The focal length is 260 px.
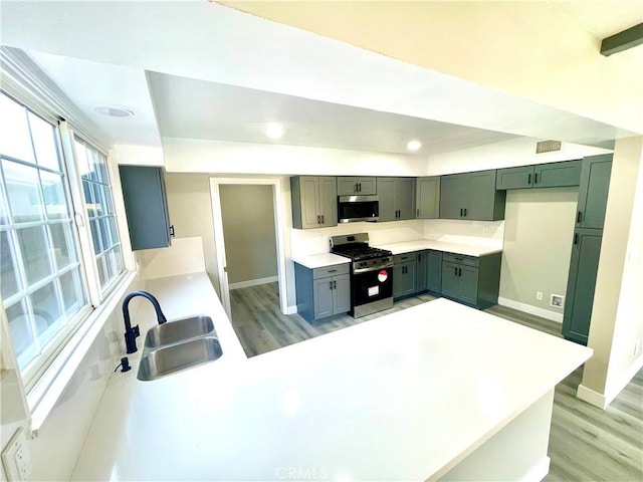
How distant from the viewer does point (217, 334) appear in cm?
170

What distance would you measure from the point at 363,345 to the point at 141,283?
93.5 inches

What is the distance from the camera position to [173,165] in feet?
8.89

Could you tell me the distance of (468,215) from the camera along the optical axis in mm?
3910

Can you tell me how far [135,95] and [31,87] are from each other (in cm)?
32

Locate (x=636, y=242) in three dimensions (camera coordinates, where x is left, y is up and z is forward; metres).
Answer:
(-2.35, -0.01, 1.91)

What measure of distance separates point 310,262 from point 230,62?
2958 millimetres

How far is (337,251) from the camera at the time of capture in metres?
4.03

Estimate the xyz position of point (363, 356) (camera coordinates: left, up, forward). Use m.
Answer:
(-0.21, -0.58, 1.29)

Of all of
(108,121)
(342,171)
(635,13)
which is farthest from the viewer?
(342,171)

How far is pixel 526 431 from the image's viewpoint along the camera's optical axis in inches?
54.5

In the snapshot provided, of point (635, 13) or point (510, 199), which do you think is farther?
point (510, 199)

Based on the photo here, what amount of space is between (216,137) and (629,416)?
435 cm

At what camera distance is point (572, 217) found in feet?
10.3

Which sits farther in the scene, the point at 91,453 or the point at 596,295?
the point at 596,295

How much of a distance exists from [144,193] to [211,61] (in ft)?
6.76

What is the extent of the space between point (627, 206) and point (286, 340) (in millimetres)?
3328

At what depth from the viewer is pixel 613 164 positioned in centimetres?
187

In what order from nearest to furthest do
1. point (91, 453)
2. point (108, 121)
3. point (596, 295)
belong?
point (91, 453) < point (108, 121) < point (596, 295)

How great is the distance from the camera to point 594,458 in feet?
5.50

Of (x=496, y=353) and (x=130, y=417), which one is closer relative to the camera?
(x=130, y=417)

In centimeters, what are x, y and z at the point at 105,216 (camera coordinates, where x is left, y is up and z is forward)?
(157, 18, 187)

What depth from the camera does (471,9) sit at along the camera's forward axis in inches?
32.8
